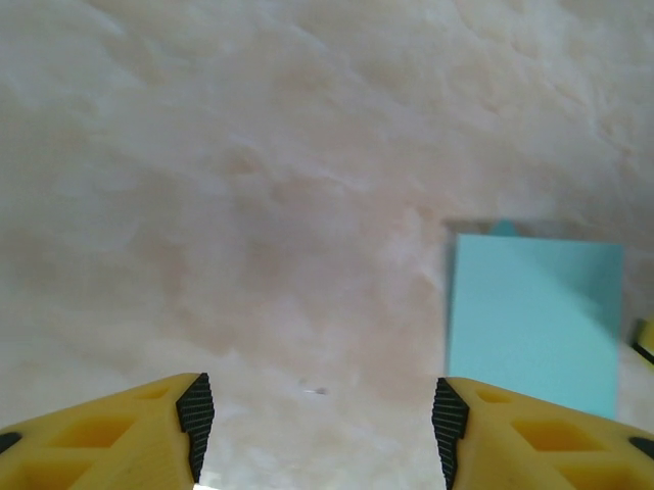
### Distance from camera to the spot at pixel [315, 326]: does it exceed 110 mm?
a. Yes b. No
a.

### Distance from camera to the paper at [536, 327]: does it exceed 100 mm?
a. No b. Yes
b.

### Distance from camera to the spot at pixel [71, 302]: does it exceed 200 mm?
a. No b. Yes
a.

### Distance from camera to the spot at pixel [164, 469]: does it exceed 30 mm?
a. No b. Yes
b.

### Distance from camera to the spot at pixel [238, 163]: does it exceed 90 mm?
a. No b. Yes
b.

### Distance from camera to the spot at pixel [49, 20]: does it exceed 70 mm?
a. No b. Yes
b.

